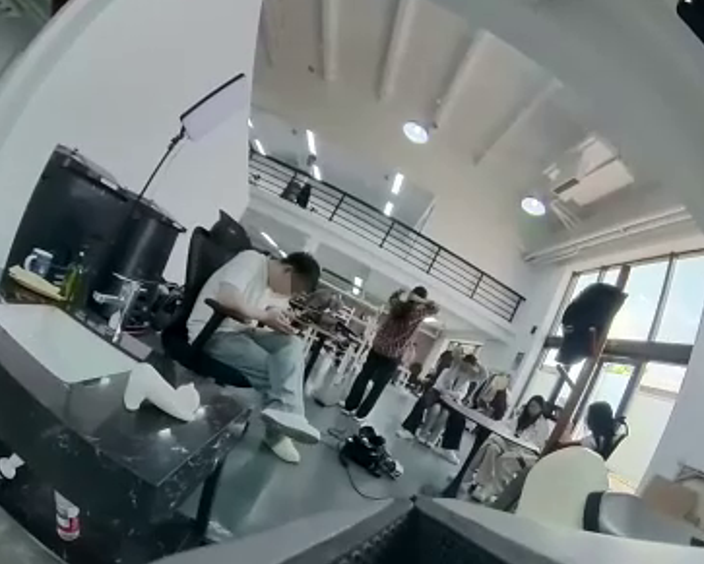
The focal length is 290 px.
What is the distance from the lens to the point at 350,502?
135.0 centimetres

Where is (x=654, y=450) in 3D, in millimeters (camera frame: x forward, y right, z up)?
(1957, 3590, -1824)

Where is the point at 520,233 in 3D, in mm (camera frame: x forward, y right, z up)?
(6894, 4235, 1421)

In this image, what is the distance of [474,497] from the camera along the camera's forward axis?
1.989 m

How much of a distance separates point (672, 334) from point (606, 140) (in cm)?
328.2

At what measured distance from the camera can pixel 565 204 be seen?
5.414 m

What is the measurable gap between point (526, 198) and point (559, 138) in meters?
1.395

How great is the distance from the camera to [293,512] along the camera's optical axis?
1.117m

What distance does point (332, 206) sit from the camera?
290.45 inches

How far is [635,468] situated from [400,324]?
12.418 ft

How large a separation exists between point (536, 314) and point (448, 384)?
4084 mm

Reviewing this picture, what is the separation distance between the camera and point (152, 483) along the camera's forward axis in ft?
1.105

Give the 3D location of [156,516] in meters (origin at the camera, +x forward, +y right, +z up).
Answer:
(0.342, -0.337, -0.345)

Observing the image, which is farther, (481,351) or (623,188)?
(481,351)

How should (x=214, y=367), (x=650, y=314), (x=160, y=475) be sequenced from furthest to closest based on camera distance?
(x=650, y=314) > (x=214, y=367) > (x=160, y=475)

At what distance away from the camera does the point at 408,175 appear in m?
7.185

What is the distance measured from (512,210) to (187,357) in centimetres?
768.6

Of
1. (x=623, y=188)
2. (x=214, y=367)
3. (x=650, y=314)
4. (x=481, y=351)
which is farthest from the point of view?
(x=481, y=351)

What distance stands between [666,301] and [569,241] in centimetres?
265.4

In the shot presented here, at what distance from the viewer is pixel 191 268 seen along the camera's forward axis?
1.538 metres

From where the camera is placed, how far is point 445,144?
6850 millimetres

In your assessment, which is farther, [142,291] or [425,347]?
[425,347]
